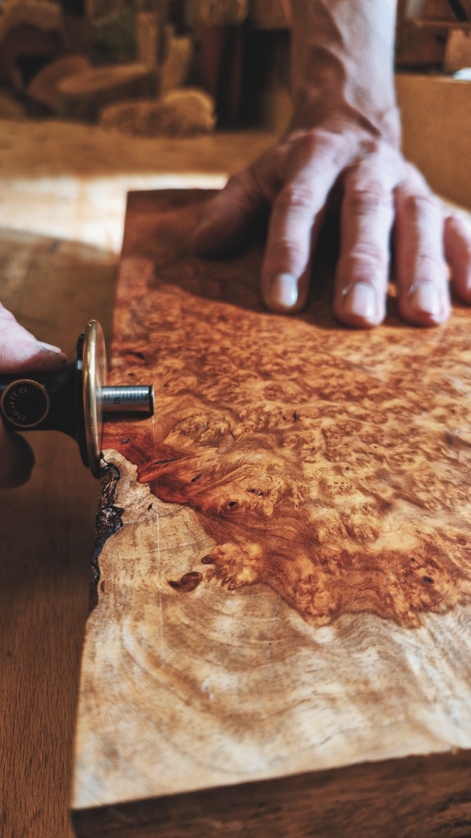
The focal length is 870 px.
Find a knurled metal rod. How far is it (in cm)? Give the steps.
Location: (127, 400)
Endpoints: (100, 399), (152, 400)
Apparent span = √((152 − 100)² + (400 − 399)²) = 52 px
Actual span ≈ 1.6 cm
Depth = focal length × actual span / apparent span = 870 × 1.6 / 52 = 26.8 cm
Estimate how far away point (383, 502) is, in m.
0.246
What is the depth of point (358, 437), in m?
0.274
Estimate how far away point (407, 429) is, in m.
0.281
